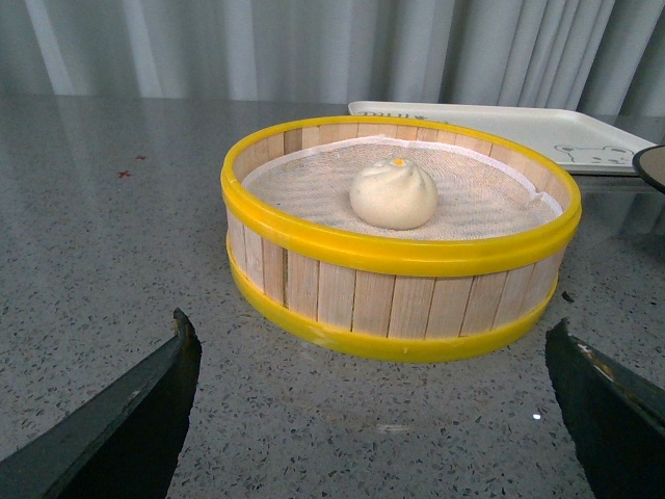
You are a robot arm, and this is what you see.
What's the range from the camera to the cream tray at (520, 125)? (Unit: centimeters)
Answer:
64.9 centimeters
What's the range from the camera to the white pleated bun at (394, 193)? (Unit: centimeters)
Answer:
25.2 centimeters
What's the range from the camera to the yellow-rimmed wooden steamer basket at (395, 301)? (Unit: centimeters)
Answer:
18.6 centimeters
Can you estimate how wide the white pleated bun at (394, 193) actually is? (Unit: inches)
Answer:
2.2 inches
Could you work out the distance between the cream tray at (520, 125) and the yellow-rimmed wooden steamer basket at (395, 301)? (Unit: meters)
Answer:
0.582 meters
